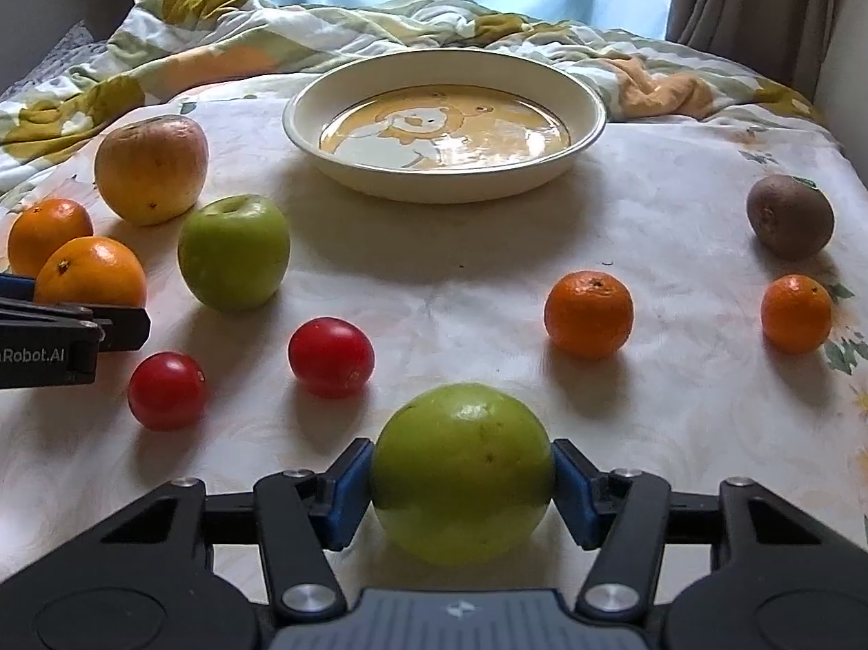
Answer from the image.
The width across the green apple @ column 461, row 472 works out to 4.4 cm.
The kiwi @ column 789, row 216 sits 23.1 cm from the camera.
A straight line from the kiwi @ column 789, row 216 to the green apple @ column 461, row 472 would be 23.3 cm long.
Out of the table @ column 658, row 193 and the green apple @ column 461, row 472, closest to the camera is the green apple.
